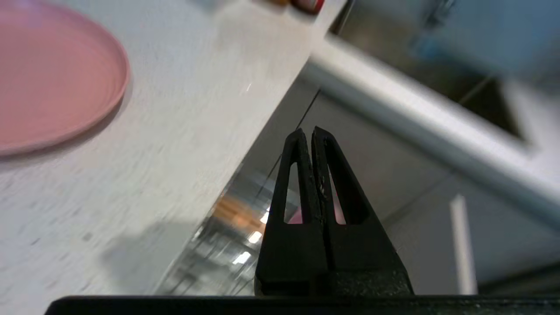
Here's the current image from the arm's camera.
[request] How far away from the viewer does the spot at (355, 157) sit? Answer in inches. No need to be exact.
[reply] 24
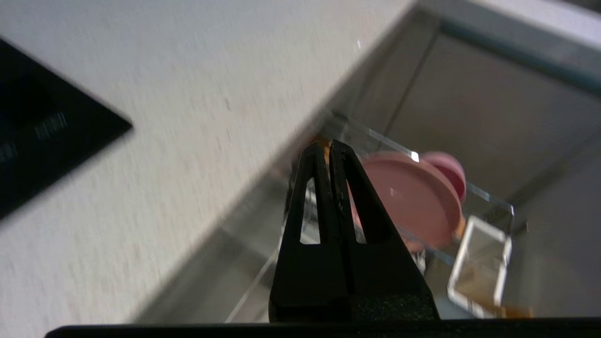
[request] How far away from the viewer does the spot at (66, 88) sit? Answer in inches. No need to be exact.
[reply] 11
